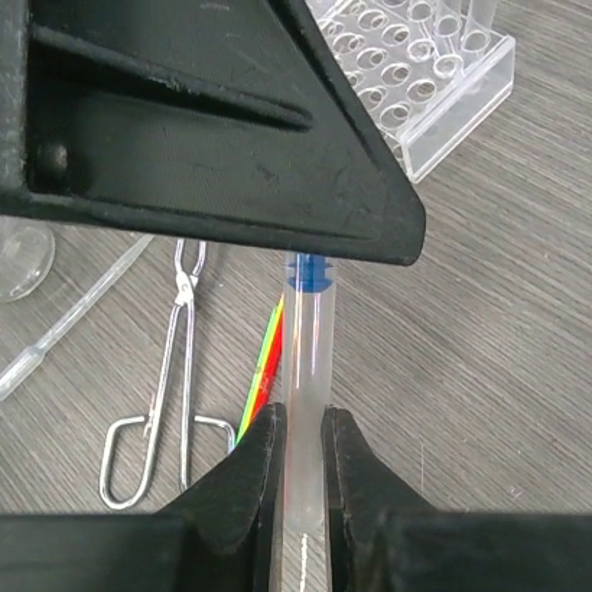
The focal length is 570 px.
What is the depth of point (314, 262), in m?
0.134
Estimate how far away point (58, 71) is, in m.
0.081
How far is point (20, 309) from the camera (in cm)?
35.2
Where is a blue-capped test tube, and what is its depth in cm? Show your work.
Position in the image: (311, 273)
Endpoints: (283, 392), (329, 394)
Span in the image = sqrt((329 - 283)**2 + (394 - 392)**2) = 46 px
Actual span ~ 1.2 cm
Distance from the camera = focal length * actual span / span in the image = 570 * 1.2 / 46 = 14.9 cm
